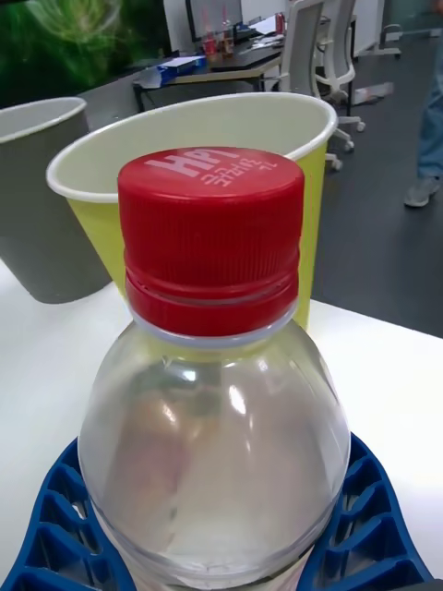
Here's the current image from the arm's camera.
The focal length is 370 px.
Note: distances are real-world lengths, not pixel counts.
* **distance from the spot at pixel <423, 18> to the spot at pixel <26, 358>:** 6.50 m
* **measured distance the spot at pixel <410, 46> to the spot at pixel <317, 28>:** 4.37 m
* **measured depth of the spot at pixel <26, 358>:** 0.45 m
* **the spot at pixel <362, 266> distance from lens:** 1.65 m
